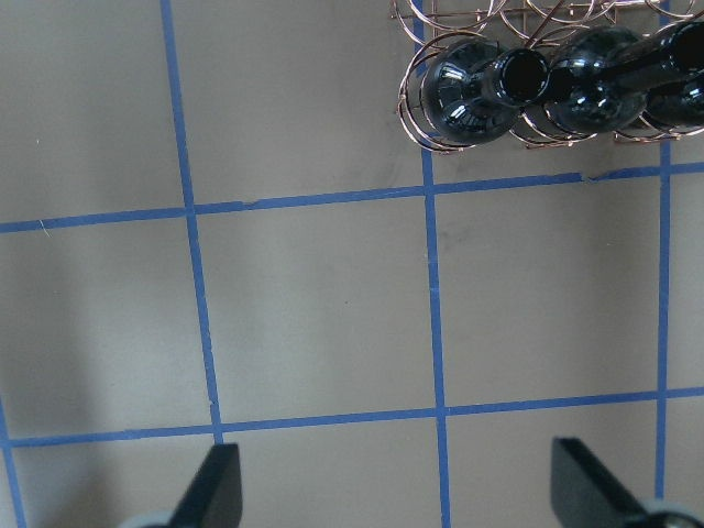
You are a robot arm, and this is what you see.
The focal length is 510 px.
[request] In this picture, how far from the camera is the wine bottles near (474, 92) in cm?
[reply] 32.0
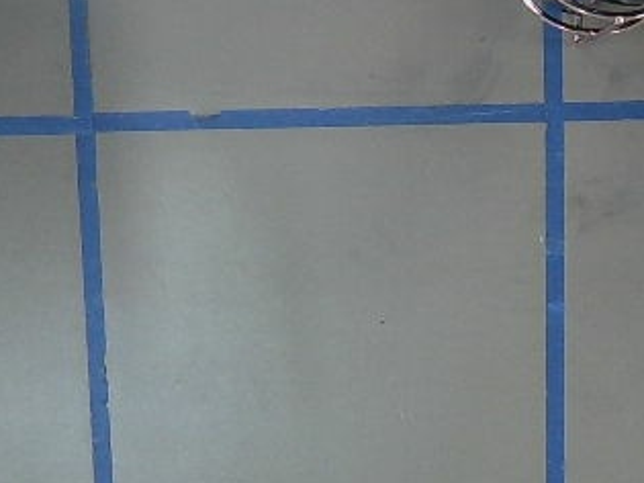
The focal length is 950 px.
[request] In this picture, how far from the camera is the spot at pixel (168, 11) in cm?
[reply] 50.5
